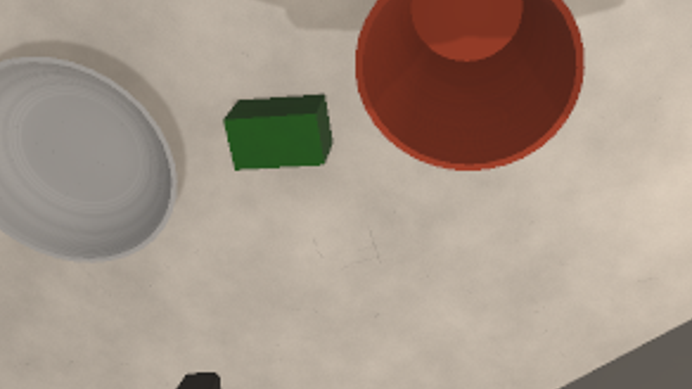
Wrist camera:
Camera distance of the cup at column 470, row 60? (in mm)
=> 334 mm.
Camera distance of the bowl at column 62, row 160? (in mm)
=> 404 mm.
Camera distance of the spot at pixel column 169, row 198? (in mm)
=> 384 mm.
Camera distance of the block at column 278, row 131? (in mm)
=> 348 mm.
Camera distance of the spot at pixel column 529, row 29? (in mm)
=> 304 mm.
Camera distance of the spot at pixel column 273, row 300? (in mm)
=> 440 mm.
